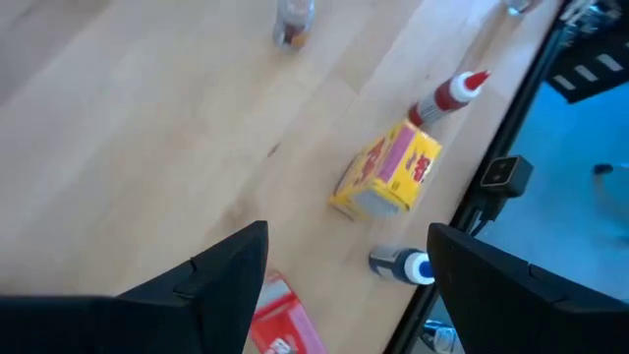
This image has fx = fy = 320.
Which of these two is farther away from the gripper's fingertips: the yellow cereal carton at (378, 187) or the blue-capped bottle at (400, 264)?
the blue-capped bottle
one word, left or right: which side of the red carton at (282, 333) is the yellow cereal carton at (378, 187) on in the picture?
right
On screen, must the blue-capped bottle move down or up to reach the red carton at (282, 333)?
down
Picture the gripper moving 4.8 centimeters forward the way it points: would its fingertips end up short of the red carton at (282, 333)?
yes
